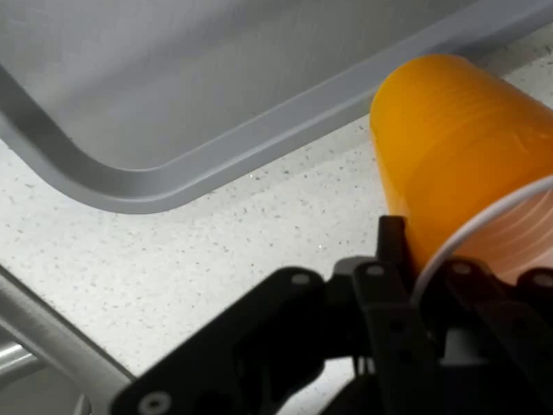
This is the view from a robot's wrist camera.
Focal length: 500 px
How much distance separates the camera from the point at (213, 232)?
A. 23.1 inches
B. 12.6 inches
B
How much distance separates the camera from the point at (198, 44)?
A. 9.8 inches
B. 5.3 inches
A
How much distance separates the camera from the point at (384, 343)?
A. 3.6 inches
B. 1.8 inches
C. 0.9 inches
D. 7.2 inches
A
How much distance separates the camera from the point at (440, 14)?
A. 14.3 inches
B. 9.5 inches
B
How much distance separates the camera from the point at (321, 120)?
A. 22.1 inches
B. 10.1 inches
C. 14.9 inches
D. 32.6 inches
B
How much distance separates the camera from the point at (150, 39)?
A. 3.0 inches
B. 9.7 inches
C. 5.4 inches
B
